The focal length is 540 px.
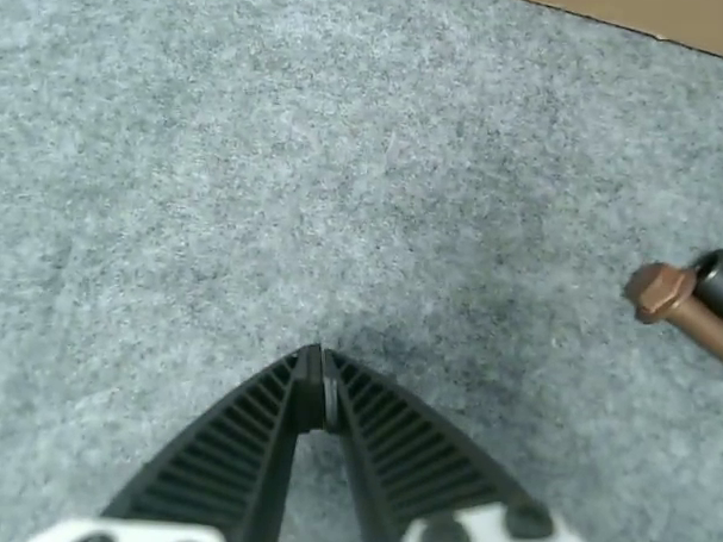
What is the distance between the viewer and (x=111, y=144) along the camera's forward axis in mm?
160

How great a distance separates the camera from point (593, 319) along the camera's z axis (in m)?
0.164

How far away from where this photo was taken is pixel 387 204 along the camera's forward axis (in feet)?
0.546

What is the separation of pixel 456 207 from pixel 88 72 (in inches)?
4.79

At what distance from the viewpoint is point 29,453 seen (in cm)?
13.6

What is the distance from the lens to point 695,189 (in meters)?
0.181

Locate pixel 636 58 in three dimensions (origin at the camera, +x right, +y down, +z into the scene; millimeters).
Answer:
(96, -74, 192)

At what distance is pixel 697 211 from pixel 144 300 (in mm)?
174

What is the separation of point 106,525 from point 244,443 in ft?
0.092

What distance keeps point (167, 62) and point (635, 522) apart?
0.630 feet

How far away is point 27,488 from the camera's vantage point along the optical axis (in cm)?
13.4

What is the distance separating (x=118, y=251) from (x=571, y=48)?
164mm

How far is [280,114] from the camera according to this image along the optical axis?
170 mm

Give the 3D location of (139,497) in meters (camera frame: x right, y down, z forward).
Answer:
(-0.033, 0.034, 0.082)

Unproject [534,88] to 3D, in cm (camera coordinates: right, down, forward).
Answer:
(5.8, -6.2, 18.4)

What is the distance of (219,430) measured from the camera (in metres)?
0.099

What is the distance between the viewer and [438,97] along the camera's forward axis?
17.9 centimetres

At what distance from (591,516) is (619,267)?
0.238 ft
